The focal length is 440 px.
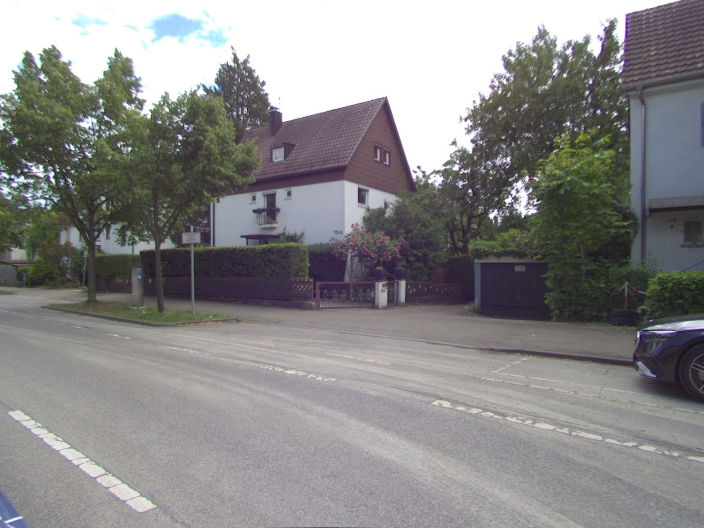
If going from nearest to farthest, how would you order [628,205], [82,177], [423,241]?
1. [628,205]
2. [82,177]
3. [423,241]

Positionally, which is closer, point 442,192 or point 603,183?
point 603,183

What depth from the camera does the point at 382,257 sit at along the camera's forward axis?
62.1 ft

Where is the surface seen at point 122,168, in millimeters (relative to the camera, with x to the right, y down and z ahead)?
(-7391, -2986, 13685)

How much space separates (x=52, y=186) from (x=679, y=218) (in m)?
22.1

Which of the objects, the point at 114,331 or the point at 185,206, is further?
the point at 185,206

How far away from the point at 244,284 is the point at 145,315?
444 centimetres

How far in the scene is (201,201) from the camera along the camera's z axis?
569 inches

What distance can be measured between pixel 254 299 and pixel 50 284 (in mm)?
25739

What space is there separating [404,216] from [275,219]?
851cm

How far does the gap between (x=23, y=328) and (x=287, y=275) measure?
801 centimetres

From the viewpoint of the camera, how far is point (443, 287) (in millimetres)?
27322

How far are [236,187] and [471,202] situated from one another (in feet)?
65.4

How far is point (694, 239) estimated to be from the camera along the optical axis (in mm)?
13127

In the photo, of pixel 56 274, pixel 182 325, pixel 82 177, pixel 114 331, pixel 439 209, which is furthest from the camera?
pixel 56 274

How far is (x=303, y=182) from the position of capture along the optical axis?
23.2m

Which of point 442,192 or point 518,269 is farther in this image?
point 442,192

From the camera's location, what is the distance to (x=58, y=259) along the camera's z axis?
1260 inches

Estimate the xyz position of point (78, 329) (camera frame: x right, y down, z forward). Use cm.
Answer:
(-705, 165, 1091)

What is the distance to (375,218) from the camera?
70.8ft

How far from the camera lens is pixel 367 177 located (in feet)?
78.5

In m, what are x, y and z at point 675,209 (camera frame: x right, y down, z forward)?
(9.32, -1.53, 13.26)

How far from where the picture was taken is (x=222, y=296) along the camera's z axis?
1838 cm
